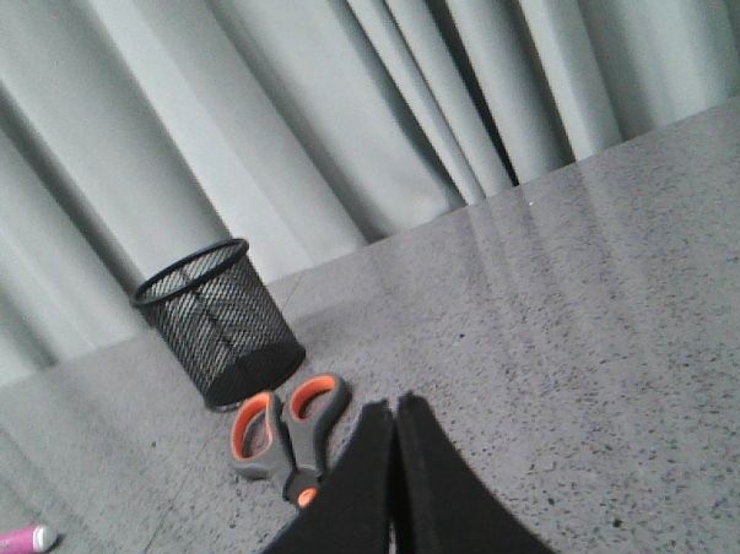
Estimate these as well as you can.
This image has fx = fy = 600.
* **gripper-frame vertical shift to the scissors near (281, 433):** 13.2 cm down
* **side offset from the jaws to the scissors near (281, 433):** 6.4 cm to the left
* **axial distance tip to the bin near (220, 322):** 27.8 cm
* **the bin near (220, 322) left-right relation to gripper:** Left
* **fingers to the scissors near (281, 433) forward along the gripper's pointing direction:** 19.5 cm
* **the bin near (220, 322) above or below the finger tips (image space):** Above
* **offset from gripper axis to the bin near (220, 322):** 11.7 cm to the left, then 10.0 cm down
